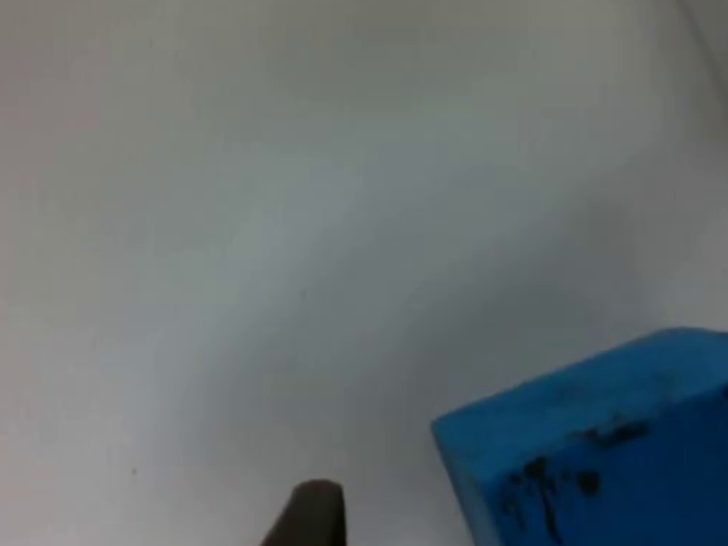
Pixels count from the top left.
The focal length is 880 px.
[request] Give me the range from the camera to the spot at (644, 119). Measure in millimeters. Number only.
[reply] 168
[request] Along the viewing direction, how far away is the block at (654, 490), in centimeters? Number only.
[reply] 11.2
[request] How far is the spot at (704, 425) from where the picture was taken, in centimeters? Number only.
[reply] 11.3
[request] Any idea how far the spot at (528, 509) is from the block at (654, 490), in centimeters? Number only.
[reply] 1.6
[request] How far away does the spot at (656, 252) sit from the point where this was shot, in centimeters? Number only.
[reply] 16.7
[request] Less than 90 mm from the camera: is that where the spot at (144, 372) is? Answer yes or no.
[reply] No
